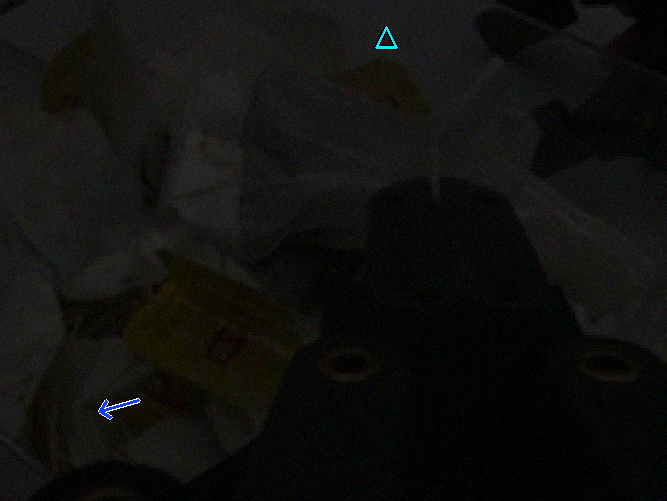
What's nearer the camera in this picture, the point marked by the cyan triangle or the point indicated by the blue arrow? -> the point indicated by the blue arrow
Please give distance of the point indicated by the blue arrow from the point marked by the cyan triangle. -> 4.7 inches
